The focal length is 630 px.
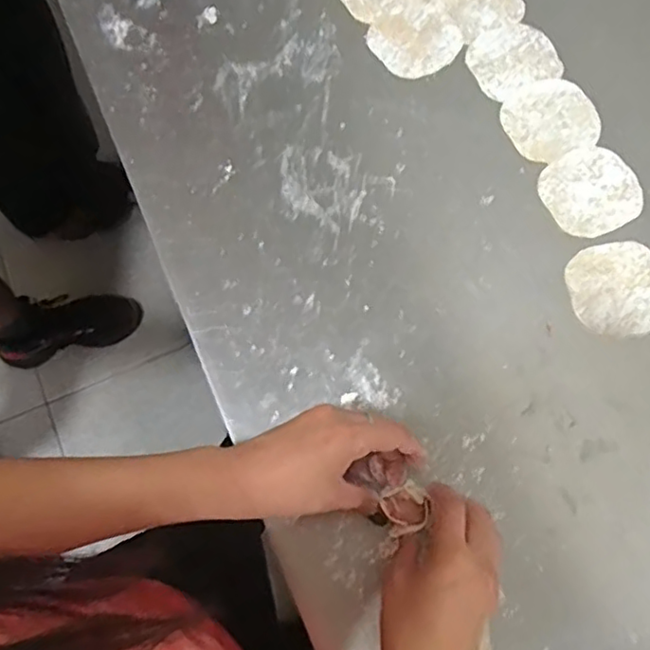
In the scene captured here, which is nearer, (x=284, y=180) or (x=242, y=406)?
(x=242, y=406)

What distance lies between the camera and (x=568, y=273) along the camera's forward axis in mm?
505

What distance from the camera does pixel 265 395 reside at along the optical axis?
495mm

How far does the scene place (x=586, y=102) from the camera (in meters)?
0.551

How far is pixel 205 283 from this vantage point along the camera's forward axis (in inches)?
20.54

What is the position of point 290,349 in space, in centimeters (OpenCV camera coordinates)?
(-2.7, 2.0, 50.4)

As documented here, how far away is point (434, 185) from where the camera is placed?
54.4 centimetres

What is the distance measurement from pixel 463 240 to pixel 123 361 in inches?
38.88

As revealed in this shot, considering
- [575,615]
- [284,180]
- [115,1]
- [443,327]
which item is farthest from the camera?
[115,1]

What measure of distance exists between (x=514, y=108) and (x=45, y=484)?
1.547 ft

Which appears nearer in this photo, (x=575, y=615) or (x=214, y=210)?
(x=575, y=615)

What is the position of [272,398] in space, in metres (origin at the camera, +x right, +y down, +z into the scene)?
(-0.041, 0.058, 0.494)

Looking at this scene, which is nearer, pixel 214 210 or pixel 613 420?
pixel 613 420

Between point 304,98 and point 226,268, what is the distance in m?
0.178

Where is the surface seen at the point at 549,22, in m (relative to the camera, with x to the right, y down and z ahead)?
(0.212, -0.286, 0.593)

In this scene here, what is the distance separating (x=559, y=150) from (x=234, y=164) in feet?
0.927

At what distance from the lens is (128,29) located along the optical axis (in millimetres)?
607

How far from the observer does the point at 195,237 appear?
539 millimetres

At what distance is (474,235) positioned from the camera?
52.5cm

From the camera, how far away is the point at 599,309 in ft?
1.614

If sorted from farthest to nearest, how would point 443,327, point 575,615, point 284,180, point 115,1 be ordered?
point 115,1, point 284,180, point 443,327, point 575,615

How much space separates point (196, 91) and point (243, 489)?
375 mm

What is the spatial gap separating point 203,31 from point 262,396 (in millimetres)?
350
